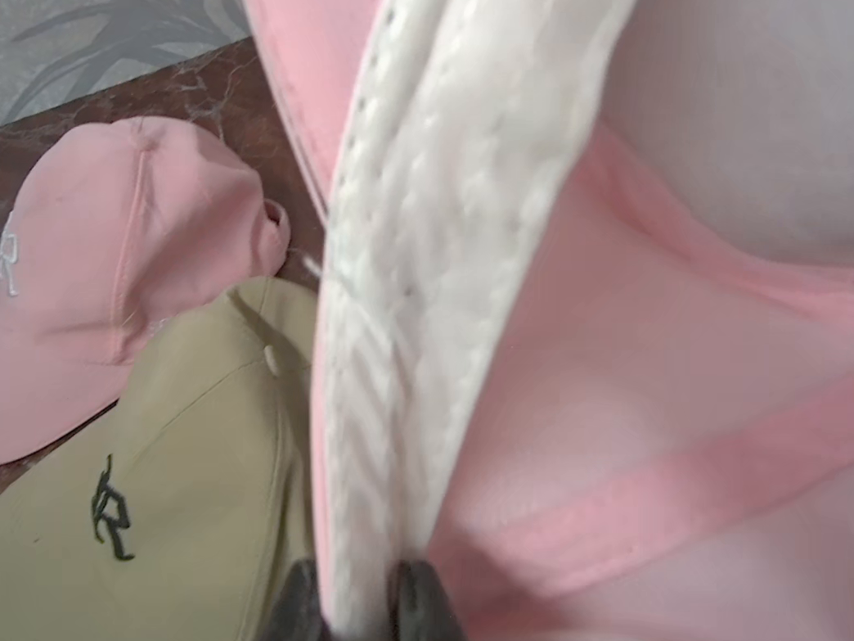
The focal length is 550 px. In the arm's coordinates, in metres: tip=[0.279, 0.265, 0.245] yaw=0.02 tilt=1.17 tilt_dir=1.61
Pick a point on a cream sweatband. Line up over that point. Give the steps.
Cream sweatband: pixel (440, 200)
Where the gripper would land: (361, 583)
Error right in the picture ≈ 0.013 m
Error up in the picture ≈ 0.026 m
Picture right, in the arm's axes = (cos(yaw), sin(yaw)) = (cos(0.02), sin(0.02)) = (1.000, 0.020)
Picture up, in the arm's axes = (-sin(yaw), cos(yaw)) = (-0.020, 1.000)
Move = error right · picture right + error up · picture up = 0.013 · (1.000, 0.020) + 0.026 · (-0.020, 1.000) = (0.012, 0.026) m
New position = tip + move = (0.279, 0.265) + (0.012, 0.026) = (0.291, 0.291) m
Length of the move = √(0.012² + 0.026²) = 0.029 m
Lined up already (within 0.02 m)? 0.029 ≥ 0.02, so no
